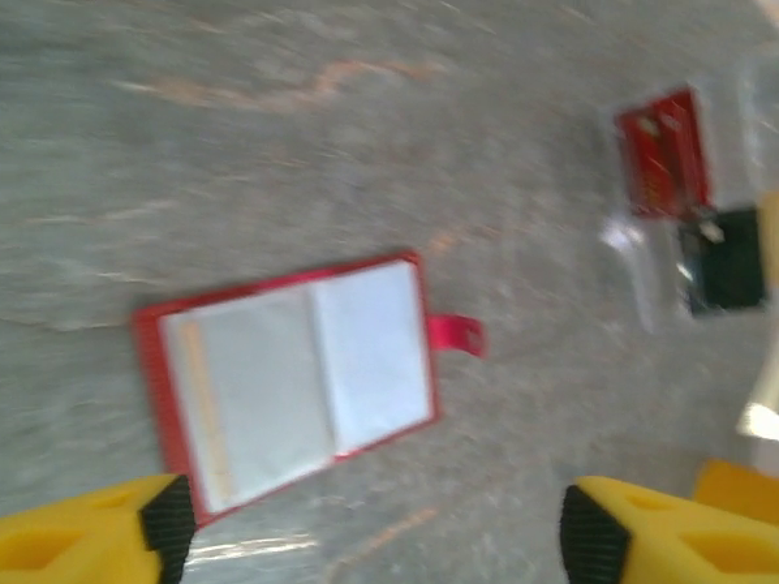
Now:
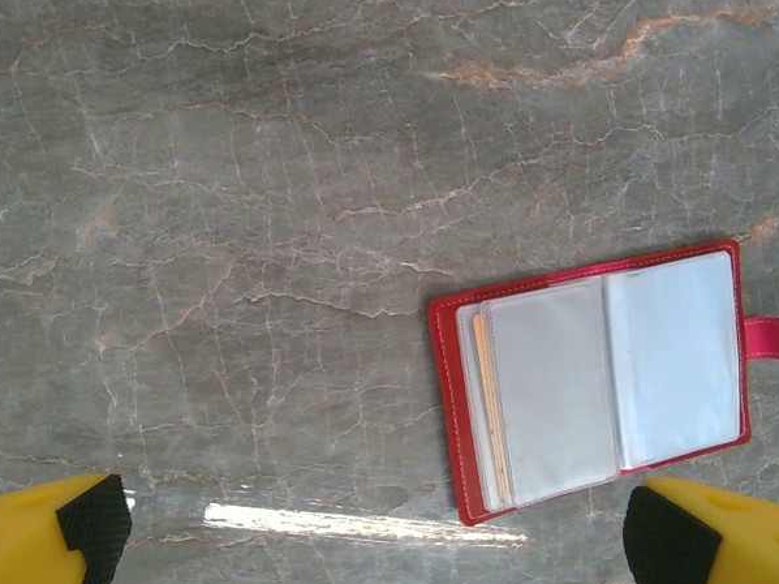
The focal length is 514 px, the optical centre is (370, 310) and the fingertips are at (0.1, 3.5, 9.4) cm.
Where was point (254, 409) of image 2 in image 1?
out of view
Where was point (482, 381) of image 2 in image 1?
[197, 388]
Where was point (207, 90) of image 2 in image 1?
out of view
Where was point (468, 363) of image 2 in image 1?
[180, 371]
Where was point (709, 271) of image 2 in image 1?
[398, 279]
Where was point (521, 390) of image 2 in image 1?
[236, 392]
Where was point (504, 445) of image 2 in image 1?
[224, 447]
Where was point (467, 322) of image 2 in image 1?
[176, 331]
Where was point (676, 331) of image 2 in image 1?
[375, 331]
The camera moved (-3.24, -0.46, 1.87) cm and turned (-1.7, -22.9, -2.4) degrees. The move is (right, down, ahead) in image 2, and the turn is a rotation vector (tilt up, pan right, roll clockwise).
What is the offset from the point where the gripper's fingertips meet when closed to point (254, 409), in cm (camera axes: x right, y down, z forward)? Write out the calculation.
In image 1: out of view, so can't triangulate
Depth by eye ≈ 21.2 cm
Right of the camera = (x − centre x) × depth ÷ focal length = (254 − 370) × 21.2 ÷ 514 = -4.8 cm
Down from the camera = (y − centre y) × depth ÷ focal length = (409 − 310) × 21.2 ÷ 514 = 4.1 cm
From the fingertips = (right, down, depth) − fingertips = (-4.8, 4.1, 21.2) − (0.1, 3.5, 9.4) = (-4.9, 0.6, 11.8) cm
Is that point where the fingertips would close? no
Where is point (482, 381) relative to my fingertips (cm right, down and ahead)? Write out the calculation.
In image 1: (197, 388)
Lens distortion: small
Corrected for the turn = (197, 388) rotated by (1.7, 22.9, 2.4) degrees = (406, 366)
Shift in x = 406 − 482 = -76 px
Pixels from centre = 406 − 370 = 36 px
Depth = (focal length × move right − pixels from centre × move ahead) ÷ shift = (514 × (-3.24) − 36 × 1.87) ÷ (-76) = (-1665.36 − 67.32) ÷ (-76) = -1732.68 ÷ (-76) = 22.8 cm
Right of the camera = (x − centre x) × depth ÷ focal length = (482 − 370) × 22.8 ÷ 514 = 5.0 cm
Down from the camera = (y − centre y) × depth ÷ focal length = (381 − 310) × 22.8 ÷ 514 = 3.1 cm
From the fingertips = (right, down, depth) − fingertips = (5.0, 3.1, 22.8) − (0.1, 3.5, 9.4) = (4.9, -0.4, 13.4) cm
Is that point where the fingertips would close? no
